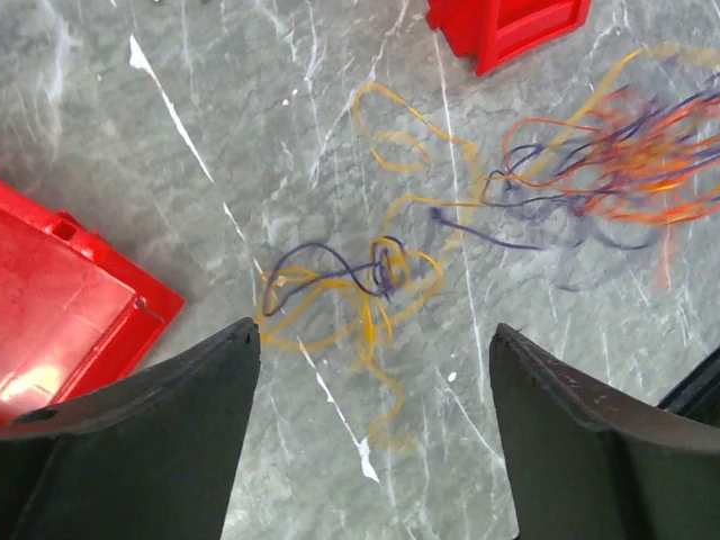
(1) I want to know how far the spot at pixel (537, 135) is from the camera.
1) 114 mm
2) 401 mm
3) 61 mm
4) 213 mm
Solution: 2)
(2) Work out how far the spot at pixel (437, 111) is from the camera's viewpoint.
1) 372 mm
2) 218 mm
3) 128 mm
4) 75 mm
Solution: 1)
(3) The spot at pixel (485, 405) is how far from the camera?
1) 362 mm
2) 202 mm
Solution: 1)
(4) Guess how far the spot at pixel (555, 110) is from the lens.
1) 410 mm
2) 208 mm
3) 105 mm
4) 53 mm
Solution: 1)
(5) Could you estimate how far the spot at pixel (294, 441) is from the camera?
1) 690 mm
2) 3292 mm
3) 316 mm
4) 1507 mm
Solution: 3)
(6) How much distance separates the camera from the spot at pixel (359, 435)?
1) 330 mm
2) 175 mm
Solution: 1)
